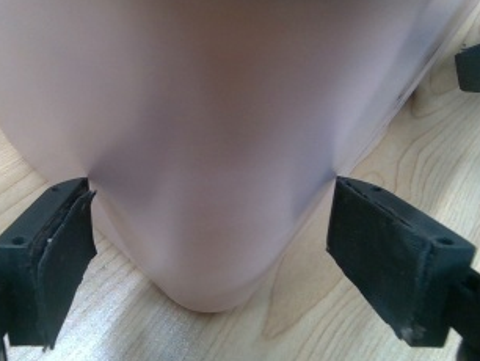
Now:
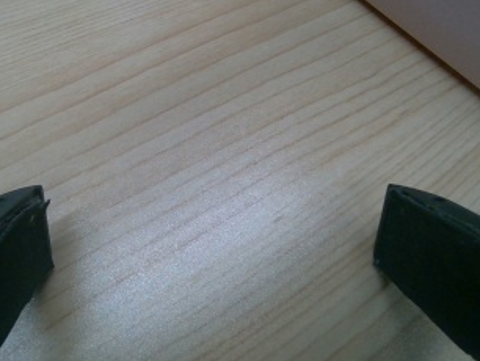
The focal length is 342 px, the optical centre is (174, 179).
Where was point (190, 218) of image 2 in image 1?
out of view
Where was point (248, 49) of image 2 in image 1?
out of view
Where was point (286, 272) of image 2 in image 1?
out of view
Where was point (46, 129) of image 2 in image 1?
out of view
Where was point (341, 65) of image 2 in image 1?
hidden
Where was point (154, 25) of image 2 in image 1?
out of view
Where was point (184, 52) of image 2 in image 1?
out of view
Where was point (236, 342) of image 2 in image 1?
out of view
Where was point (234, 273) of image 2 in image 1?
out of view
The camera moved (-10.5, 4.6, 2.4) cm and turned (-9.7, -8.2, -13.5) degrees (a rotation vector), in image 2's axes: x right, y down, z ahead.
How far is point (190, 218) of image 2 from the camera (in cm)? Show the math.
Same point in image 1: out of view, so can't triangulate
Estimated depth ≈ 10.8 cm
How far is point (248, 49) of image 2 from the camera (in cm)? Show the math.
Same point in image 1: out of view, so can't triangulate
Estimated depth ≈ 13.9 cm
